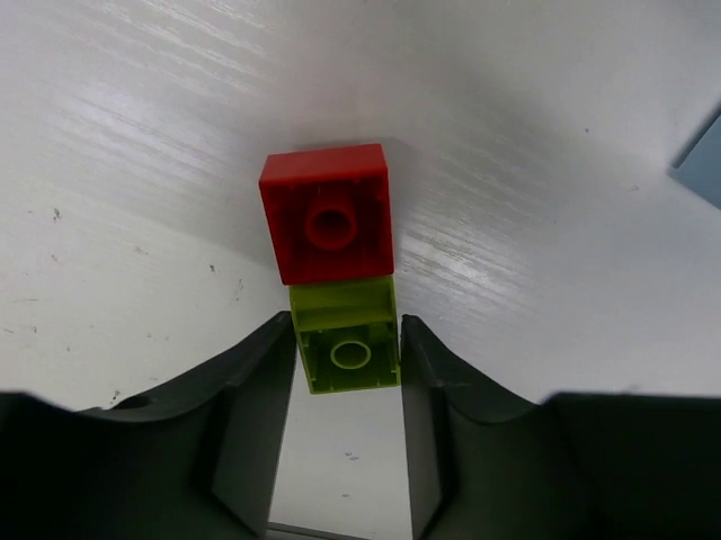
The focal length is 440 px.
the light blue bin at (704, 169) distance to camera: 14 cm.
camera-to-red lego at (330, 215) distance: 12 cm.
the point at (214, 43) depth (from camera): 12 cm.
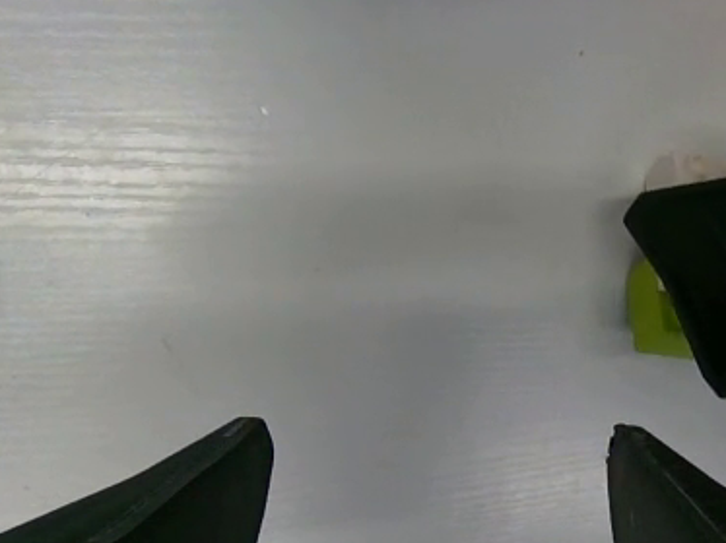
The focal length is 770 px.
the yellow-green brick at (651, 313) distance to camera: 26 cm.
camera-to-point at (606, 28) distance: 27 cm.
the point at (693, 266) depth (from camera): 21 cm.
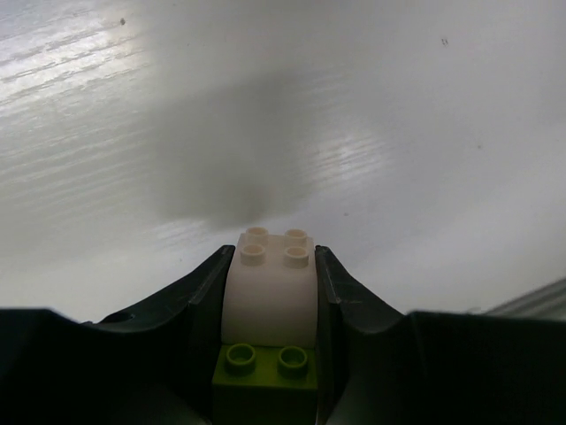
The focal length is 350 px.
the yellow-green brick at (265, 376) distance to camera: 10 cm.
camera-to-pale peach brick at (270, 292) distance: 12 cm.
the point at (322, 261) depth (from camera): 12 cm.
